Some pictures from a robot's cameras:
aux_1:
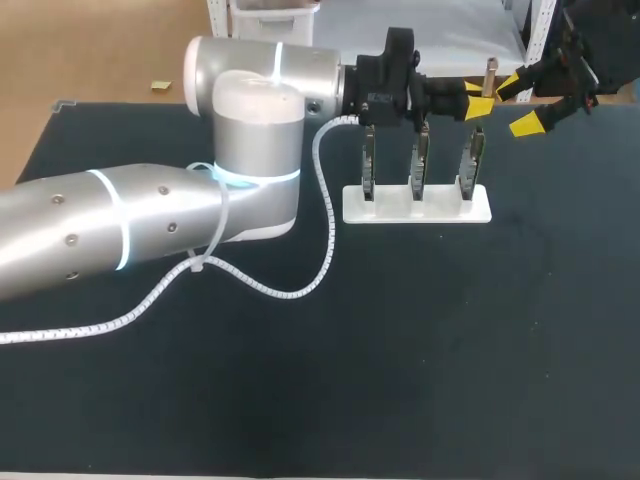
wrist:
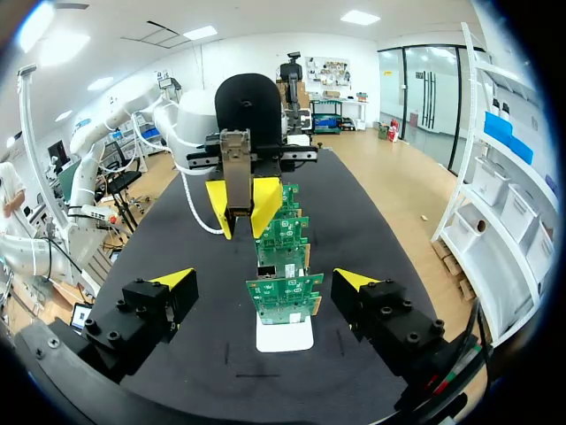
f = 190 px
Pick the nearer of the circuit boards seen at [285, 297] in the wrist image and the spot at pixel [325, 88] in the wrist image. The circuit boards seen at [285, 297] in the wrist image.
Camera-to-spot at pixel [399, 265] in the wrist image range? 28.3 cm.
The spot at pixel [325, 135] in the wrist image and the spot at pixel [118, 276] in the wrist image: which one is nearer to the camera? The spot at pixel [118, 276] in the wrist image.
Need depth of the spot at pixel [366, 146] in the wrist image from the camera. 285.6 cm.
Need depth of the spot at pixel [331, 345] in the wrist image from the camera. 19.7 cm.
